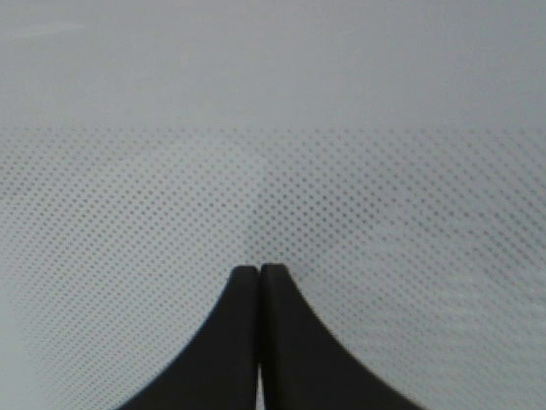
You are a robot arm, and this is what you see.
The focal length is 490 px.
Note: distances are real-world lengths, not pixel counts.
the point at (302, 404)–the point at (227, 295) distance: 3.8 cm
shallower of the point at (227, 295) and the point at (110, 318): the point at (227, 295)
distance from the point at (58, 304) to the point at (275, 302): 10.2 cm
nearer of the point at (275, 302) and the point at (356, 388): the point at (356, 388)
viewer distance to the point at (58, 304): 16.7 cm
depth to the point at (302, 404): 6.6 cm
the point at (158, 285) depth estimate: 15.7 cm
